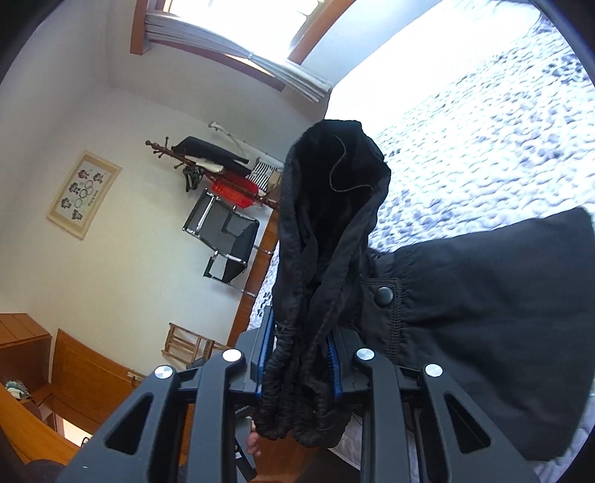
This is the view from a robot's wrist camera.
In terms of distance to the camera, which is greater: the point at (237,84) or the point at (383,363)? The point at (237,84).
In terms of distance to the camera, which is greater: the point at (465,123) or the point at (171,76)? The point at (171,76).
In terms of distance to the camera, which is greater: the point at (321,376) or the point at (154,99)? The point at (154,99).
If you measured straight from the point at (321,376) to the point at (302,111) with a ruler, what would you get? Around 7.8 feet.
What's the distance to the point at (302,111) from the camera position? Around 6.4 feet.
